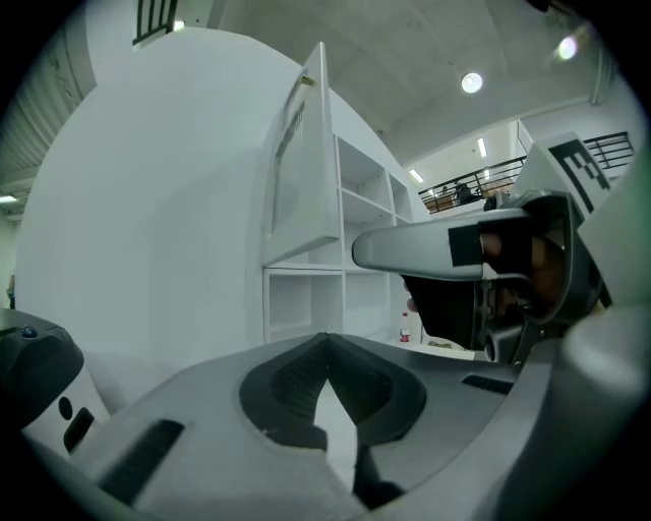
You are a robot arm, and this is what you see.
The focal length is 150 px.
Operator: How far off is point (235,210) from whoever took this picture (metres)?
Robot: It's roughly 0.556 m from the lens.
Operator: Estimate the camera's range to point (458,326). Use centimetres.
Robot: Somewhere near 9.1 cm.
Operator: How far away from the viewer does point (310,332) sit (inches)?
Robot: The camera is 26.4 in from point (310,332).
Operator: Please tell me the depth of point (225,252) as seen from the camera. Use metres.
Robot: It's about 0.518 m away.
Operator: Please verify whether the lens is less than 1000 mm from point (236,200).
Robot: Yes.
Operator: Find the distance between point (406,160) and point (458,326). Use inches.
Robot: Best guess: 216.1 in.
